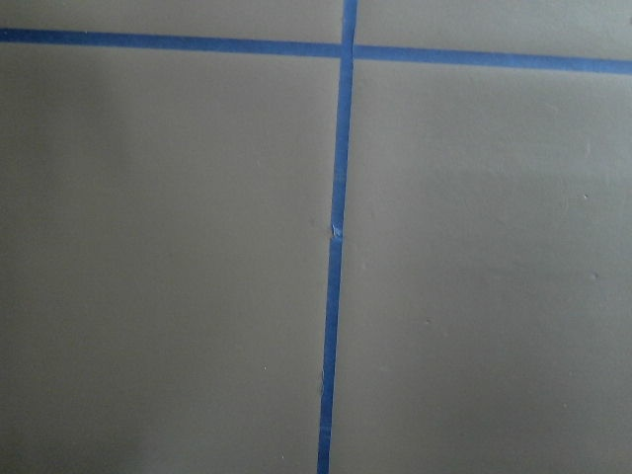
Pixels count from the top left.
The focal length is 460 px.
Operator: From where this photo was taken, how far away is the spot at (50,329), in millimetres? Answer in JSON.
Robot: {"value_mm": 369}
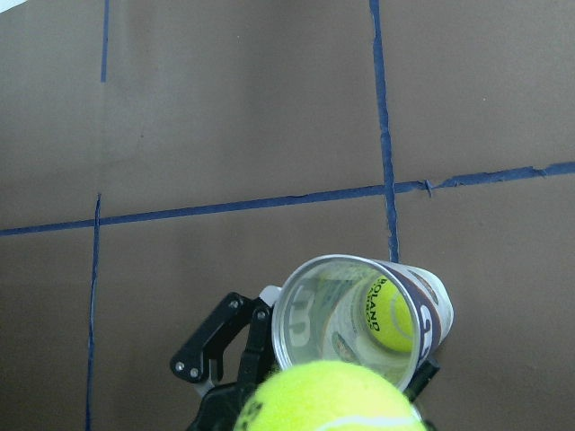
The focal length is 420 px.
Operator: From where this photo was taken, how far away is the spot at (222,101), in millimetres? Answer in JSON.
Robot: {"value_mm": 515}
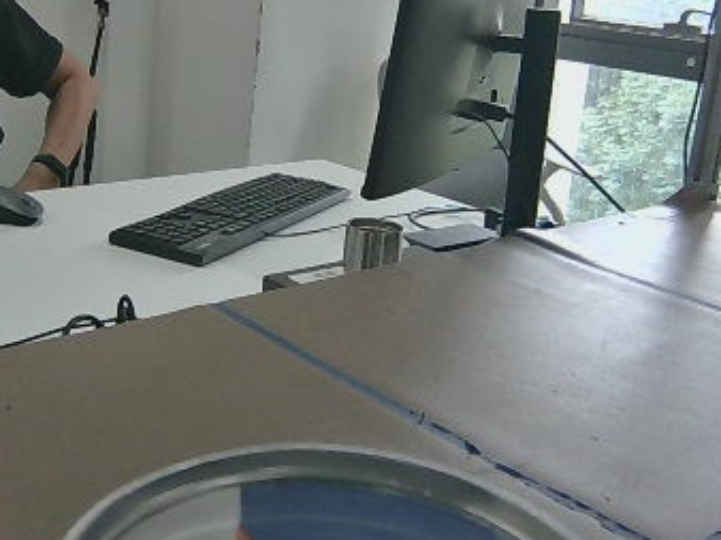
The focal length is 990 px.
Operator: From where this photo was taken, how far away is the spot at (643,214), in millimetres? Answer in JSON.
Robot: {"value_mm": 1258}
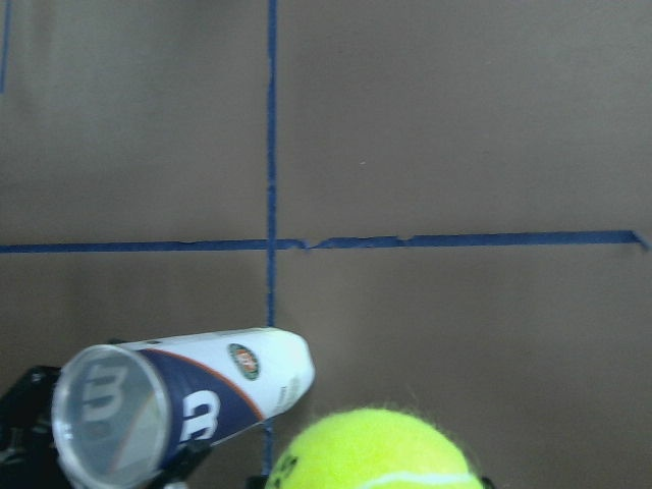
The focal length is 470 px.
Operator: From where this photo was taken, how far away is the spot at (523,167), in millimetres? Answer in JSON.
Robot: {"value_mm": 391}
